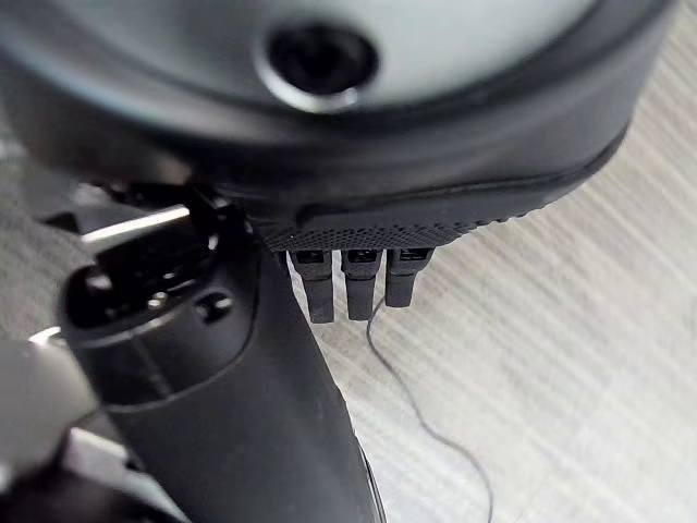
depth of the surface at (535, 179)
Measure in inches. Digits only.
2.8
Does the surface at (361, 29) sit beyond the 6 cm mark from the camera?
no
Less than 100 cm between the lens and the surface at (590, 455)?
yes
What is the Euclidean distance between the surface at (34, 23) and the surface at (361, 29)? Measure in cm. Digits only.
4.1
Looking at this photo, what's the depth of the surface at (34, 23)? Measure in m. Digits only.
0.039
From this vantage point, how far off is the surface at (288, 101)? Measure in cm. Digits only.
5.0
